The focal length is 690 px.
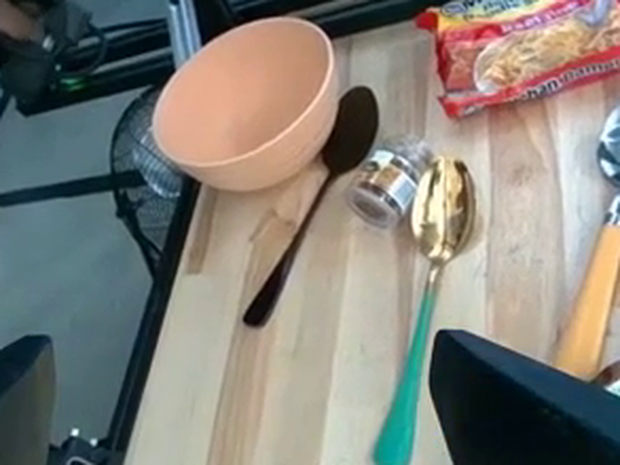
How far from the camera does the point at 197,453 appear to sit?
438 millimetres

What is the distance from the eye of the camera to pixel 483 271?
445 millimetres

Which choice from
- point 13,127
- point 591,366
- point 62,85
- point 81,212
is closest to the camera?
point 591,366

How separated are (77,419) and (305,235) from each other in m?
1.255

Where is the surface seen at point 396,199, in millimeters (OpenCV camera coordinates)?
(53, -21, 462)

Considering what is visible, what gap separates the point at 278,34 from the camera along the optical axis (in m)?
0.548

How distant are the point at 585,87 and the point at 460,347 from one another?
1.443 feet

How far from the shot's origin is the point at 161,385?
1.572 ft

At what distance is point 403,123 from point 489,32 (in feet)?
0.279

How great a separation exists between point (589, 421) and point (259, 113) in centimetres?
51.1

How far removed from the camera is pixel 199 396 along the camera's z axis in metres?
0.464

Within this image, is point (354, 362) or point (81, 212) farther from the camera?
point (81, 212)

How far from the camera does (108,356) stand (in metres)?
1.634

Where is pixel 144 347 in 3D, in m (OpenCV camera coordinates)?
(-0.125, 0.087, 0.507)

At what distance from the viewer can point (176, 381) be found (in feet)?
1.566

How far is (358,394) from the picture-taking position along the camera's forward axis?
0.425m

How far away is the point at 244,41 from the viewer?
1.831 feet

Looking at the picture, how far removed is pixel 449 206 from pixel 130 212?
3.385 ft

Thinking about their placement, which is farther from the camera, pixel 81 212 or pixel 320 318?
pixel 81 212

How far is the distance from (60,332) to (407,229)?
148.2 centimetres

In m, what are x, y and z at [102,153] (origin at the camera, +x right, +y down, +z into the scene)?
(-0.666, -0.256, 2.144)

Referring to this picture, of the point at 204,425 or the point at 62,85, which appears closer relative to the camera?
the point at 204,425

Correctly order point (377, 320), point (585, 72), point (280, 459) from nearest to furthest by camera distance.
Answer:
point (280, 459)
point (377, 320)
point (585, 72)
